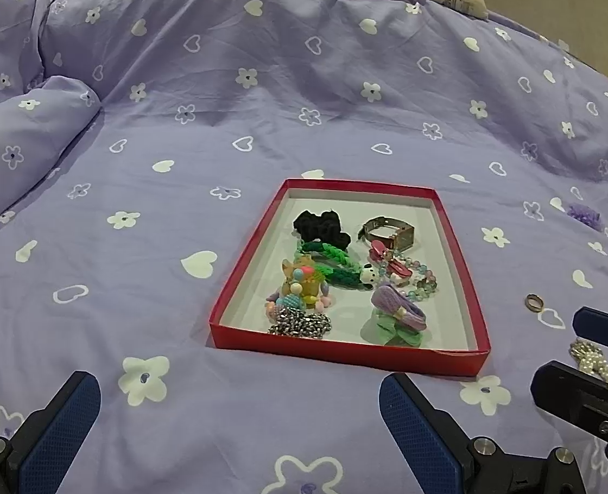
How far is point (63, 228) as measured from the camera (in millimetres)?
361

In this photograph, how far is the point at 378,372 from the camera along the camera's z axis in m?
0.215

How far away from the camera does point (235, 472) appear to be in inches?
5.98

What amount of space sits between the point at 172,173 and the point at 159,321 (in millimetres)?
306

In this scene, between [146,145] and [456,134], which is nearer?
[146,145]

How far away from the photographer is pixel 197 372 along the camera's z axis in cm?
21.3

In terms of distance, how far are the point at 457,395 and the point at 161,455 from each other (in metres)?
0.196

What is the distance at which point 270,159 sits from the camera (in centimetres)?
53.7

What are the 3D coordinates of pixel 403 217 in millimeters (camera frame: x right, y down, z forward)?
(130, -39, 424)

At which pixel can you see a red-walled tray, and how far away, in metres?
(350,350), 0.218 metres

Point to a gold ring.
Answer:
(534, 302)

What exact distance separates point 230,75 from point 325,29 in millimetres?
211

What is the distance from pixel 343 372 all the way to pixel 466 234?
0.278 m

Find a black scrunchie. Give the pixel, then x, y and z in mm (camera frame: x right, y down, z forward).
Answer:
[321, 228], at (18, -19, 343)

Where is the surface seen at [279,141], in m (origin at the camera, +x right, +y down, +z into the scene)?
(-0.037, -0.183, 0.560)

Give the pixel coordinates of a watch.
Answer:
[388,234]

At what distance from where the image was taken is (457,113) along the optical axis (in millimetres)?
617

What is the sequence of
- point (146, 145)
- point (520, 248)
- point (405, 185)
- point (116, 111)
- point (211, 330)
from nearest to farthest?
point (211, 330)
point (520, 248)
point (405, 185)
point (146, 145)
point (116, 111)

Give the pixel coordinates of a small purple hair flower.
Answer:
(584, 215)

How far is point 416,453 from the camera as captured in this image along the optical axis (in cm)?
8.1

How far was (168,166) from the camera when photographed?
50.5 centimetres

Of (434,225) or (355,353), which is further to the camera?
(434,225)
